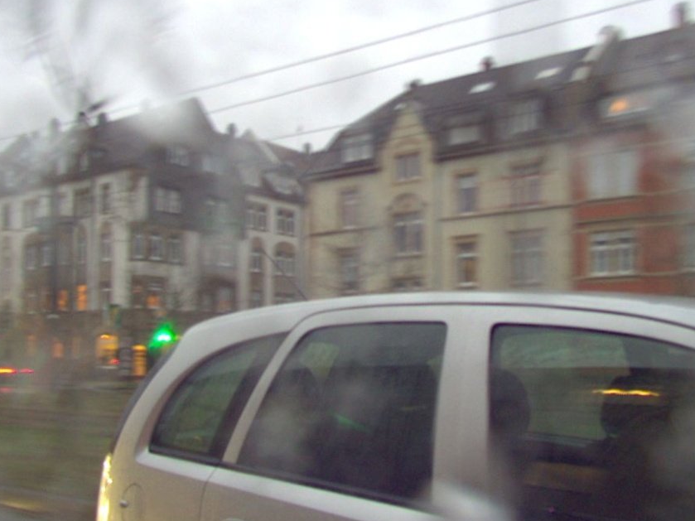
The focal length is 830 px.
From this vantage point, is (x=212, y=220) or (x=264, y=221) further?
(x=264, y=221)

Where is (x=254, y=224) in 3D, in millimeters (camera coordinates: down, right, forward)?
(-2887, -7689, 68709)

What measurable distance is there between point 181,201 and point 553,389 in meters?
62.0

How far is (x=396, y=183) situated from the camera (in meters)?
45.4

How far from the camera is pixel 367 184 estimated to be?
46.6 meters

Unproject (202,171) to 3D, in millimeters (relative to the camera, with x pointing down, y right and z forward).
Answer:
(-6567, -11192, 64271)

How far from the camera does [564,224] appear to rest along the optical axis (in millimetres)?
39401

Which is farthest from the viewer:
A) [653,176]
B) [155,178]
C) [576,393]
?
[155,178]

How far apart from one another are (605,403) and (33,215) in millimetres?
70526

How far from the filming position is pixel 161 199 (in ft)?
200

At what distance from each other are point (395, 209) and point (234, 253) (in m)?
23.1

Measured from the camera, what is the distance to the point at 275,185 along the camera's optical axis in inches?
2815

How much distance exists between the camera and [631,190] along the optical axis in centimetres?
3773

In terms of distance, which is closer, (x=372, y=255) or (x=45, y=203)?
(x=372, y=255)

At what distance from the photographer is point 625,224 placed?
37.6m

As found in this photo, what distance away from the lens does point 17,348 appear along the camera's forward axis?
6694 centimetres

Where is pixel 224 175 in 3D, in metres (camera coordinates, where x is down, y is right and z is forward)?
(-6.52, -9.85, 66.17)

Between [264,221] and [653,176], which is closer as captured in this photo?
[653,176]

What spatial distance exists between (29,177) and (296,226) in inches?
888

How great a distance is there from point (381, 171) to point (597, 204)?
12.3 m

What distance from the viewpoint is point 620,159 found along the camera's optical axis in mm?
38229

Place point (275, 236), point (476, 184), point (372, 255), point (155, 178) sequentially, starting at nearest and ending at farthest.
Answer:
point (476, 184) < point (372, 255) < point (155, 178) < point (275, 236)

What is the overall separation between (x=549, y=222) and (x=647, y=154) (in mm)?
5227
